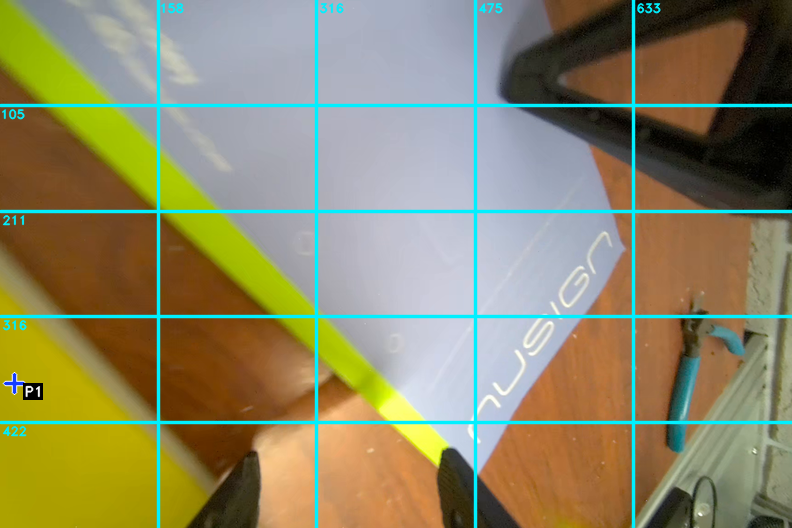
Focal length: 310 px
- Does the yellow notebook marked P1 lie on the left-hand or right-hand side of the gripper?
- left
